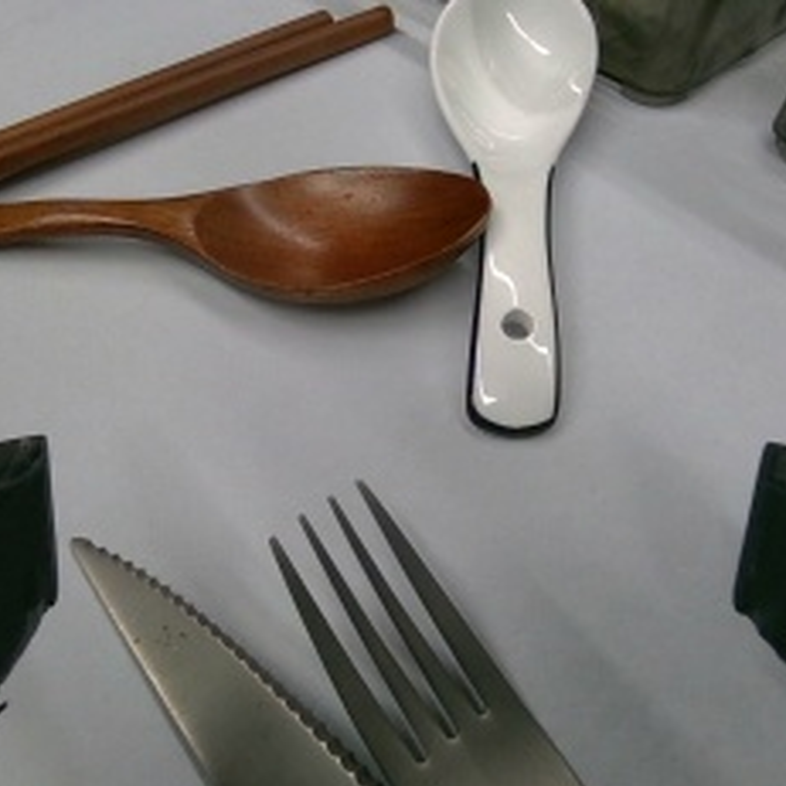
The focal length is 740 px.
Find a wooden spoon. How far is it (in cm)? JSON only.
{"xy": [321, 236], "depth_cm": 15.9}
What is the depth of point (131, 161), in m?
0.200
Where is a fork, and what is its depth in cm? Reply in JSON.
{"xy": [471, 760], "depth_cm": 10.8}
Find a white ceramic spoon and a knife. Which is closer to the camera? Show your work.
White ceramic spoon: pixel (512, 45), depth ~ 19.3 cm
Knife: pixel (277, 770), depth ~ 10.8 cm
Compare the depths: 10.8 < 19.3
Answer: knife
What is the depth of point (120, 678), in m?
0.120
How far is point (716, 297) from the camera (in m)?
0.157
